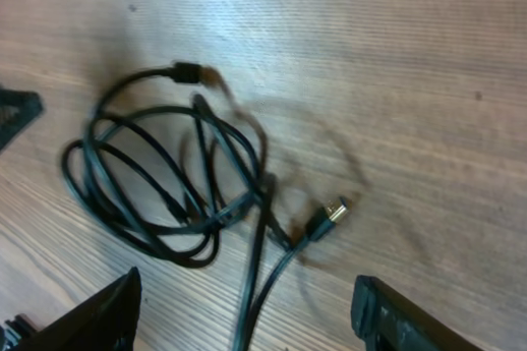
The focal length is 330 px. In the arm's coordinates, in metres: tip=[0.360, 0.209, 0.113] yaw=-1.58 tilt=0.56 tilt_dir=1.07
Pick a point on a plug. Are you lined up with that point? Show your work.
Plug: pixel (332, 212)
Where the gripper would land: (349, 198)
Error right in the image ≈ -0.010 m
Error up in the image ≈ -0.010 m
Image right, in the arm's axes = (cos(yaw), sin(yaw)) = (cos(-1.58), sin(-1.58)) = (-0.009, -1.000)
Image up, in the arm's axes = (-sin(yaw), cos(yaw)) = (1.000, -0.009)
Move = error right × image right + error up × image up = -0.010 × (-0.009, -1.000) + (-0.010) × (1.000, -0.009) = (-0.010, 0.010) m
Target = tip + move = (0.360, 0.209) + (-0.010, 0.010) = (0.350, 0.219) m
Distance to move = √((-0.010)² + 0.010²) = 0.014 m
Lined up (within 0.02 m)? 0.014 < 0.02, so yes
